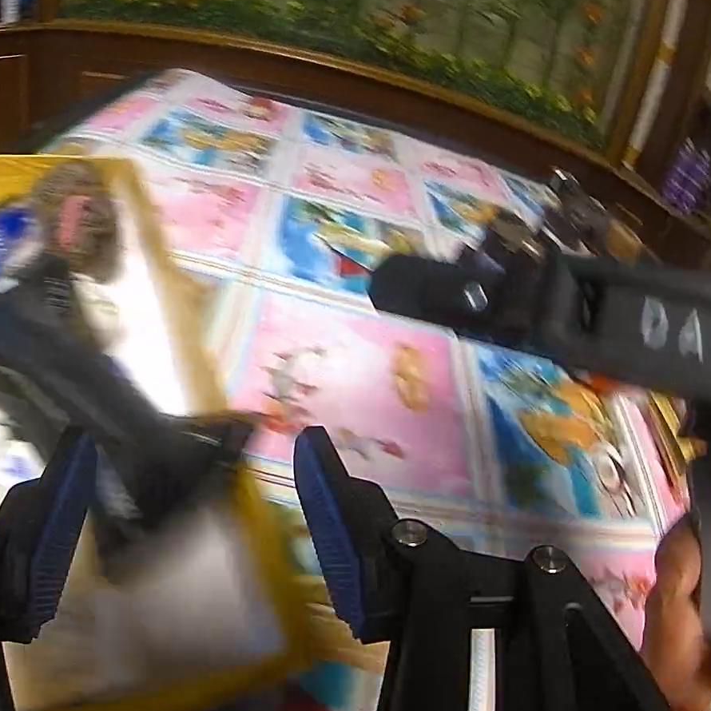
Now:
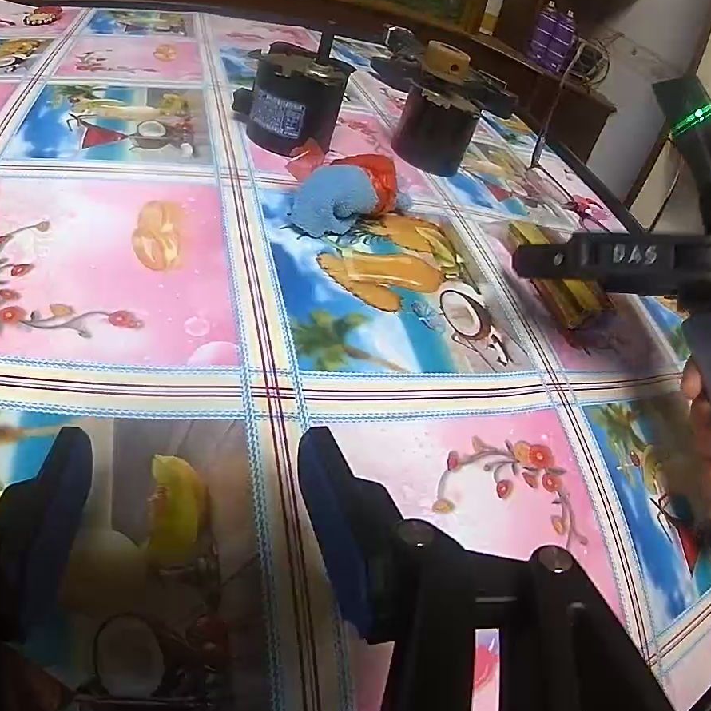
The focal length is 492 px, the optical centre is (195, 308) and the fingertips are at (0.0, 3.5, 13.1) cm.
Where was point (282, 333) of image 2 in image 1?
[496, 474]
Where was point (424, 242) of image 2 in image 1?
[587, 407]
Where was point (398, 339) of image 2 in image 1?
[566, 487]
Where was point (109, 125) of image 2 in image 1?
[354, 256]
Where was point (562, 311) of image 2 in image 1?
[674, 471]
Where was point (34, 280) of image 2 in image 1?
[320, 402]
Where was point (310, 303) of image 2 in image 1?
[514, 452]
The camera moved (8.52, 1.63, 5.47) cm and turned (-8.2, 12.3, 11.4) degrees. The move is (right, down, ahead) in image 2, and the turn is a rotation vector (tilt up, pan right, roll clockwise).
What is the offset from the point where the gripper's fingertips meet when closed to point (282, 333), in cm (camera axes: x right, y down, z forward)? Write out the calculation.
Same point in image 1: (496, 474)
Lens distortion: too large to triangulate
Depth ≈ 19.9 cm
Right of the camera = (x - centre x) * depth / focal length = (282 - 195) * 19.9 / 492 = 3.5 cm
Down from the camera = (y - centre y) * depth / focal length = (333 - 308) * 19.9 / 492 = 1.0 cm
From the fingertips = (right, down, depth) - fingertips = (3.5, 1.0, 19.9) - (0.0, 3.5, 13.1) = (3.5, -2.5, 6.8) cm
Would closing now pinch that exact spot? no
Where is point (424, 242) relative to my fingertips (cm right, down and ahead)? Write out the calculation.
Same point in image 1: (587, 407)
Lens distortion: too large to triangulate
Depth ≈ 26.3 cm
Right of the camera ≈ 13.3 cm
Down from the camera ≈ -3.8 cm
From the fingertips = (right, down, depth) - fingertips = (13.3, -3.8, 26.3) - (0.0, 3.5, 13.1) = (13.3, -7.3, 13.2) cm
Would closing now pinch that exact spot? no
